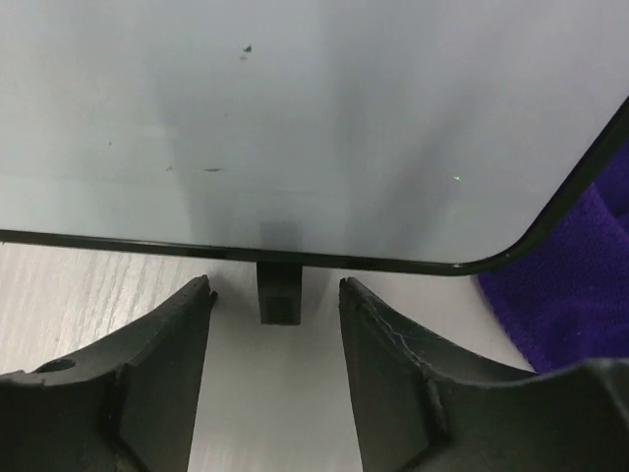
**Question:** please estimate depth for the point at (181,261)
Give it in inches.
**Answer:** 6.0in.

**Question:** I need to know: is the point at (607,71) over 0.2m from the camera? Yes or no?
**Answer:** No.

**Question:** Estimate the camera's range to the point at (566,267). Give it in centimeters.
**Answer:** 14.4cm.

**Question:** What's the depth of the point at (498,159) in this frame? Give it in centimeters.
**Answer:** 9.8cm.

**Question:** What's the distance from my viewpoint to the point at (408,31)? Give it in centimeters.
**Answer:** 7.6cm.

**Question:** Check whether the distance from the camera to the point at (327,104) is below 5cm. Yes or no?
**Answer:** No.

